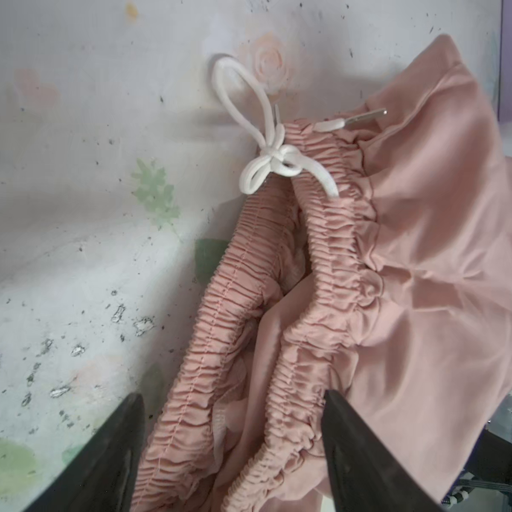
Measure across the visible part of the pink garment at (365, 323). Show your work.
Physical size ~ 17.7 cm
Opposite edges: (233, 236), (494, 409)
Size in the image = sqrt((494 - 233)**2 + (409 - 236)**2) = 313 px
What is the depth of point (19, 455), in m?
0.14
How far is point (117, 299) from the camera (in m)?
0.15
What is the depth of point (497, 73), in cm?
38.8
